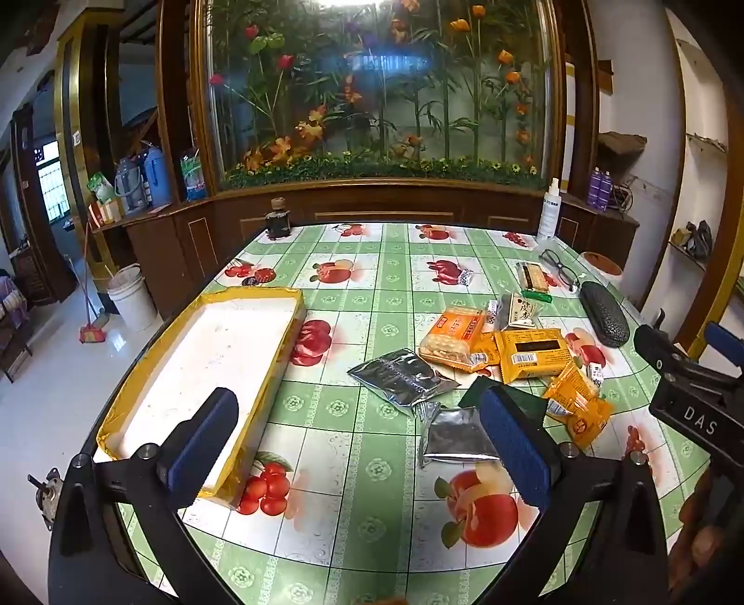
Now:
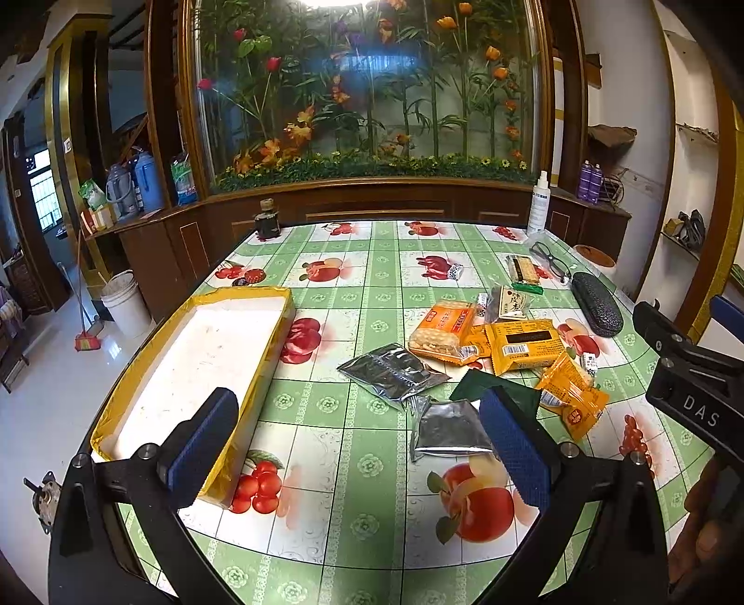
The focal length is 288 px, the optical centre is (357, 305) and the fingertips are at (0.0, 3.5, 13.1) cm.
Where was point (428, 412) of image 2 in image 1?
[437, 418]
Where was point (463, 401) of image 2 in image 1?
[472, 409]
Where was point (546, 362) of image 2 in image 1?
[553, 371]
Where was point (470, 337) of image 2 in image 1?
[479, 344]
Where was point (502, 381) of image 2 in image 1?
[509, 388]
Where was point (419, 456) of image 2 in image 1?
[427, 461]
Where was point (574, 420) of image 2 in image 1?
[578, 430]
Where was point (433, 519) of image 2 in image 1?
[439, 524]
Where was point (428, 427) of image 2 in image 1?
[437, 433]
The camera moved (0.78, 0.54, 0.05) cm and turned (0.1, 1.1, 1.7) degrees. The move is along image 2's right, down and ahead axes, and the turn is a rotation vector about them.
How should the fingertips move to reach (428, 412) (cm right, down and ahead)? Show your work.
Match in image 1: (437, 418)
Lens distortion: small
With the camera's turn undone = (437, 418) rotated by (-0.1, -1.1, -1.7) degrees = (434, 416)
Parallax in x = 434 - 428 = 6 px, too small to triangulate
Estimated depth ~ 24.8 cm
Right of the camera ~ 6.5 cm
Down from the camera ~ 9.9 cm
From the fingertips = (right, down, depth) - fingertips = (6.5, 9.9, 24.8) - (0.0, 3.5, 13.1) = (6.5, 6.4, 11.7) cm
Is that point where the fingertips would close? no
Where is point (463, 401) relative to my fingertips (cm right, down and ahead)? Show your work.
Match in image 1: (472, 409)
Lens distortion: too large to triangulate
Estimated depth ~ 24.8 cm
Right of the camera ~ 10.0 cm
Down from the camera ~ 9.2 cm
From the fingertips = (right, down, depth) - fingertips = (10.0, 9.2, 24.8) - (0.0, 3.5, 13.1) = (10.0, 5.7, 11.7) cm
Is that point where the fingertips would close? no
